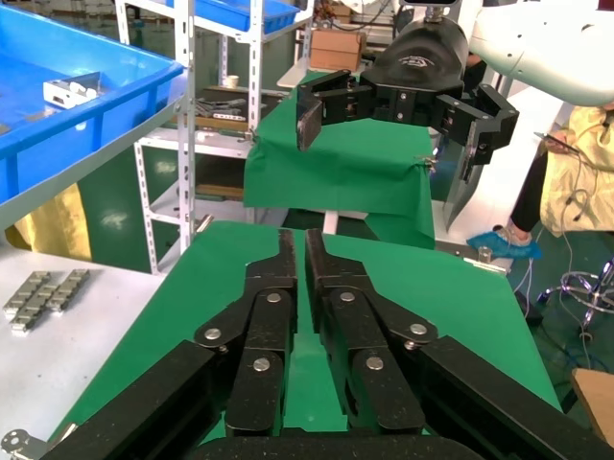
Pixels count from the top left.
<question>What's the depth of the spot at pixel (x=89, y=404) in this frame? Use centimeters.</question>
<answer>approx. 39.9 cm</answer>
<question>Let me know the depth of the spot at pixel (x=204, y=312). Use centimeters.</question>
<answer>approx. 53.2 cm</answer>
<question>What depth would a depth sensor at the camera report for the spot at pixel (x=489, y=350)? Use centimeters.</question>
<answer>approx. 55.5 cm</answer>
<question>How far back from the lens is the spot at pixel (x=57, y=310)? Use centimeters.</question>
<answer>approx. 59.4 cm</answer>
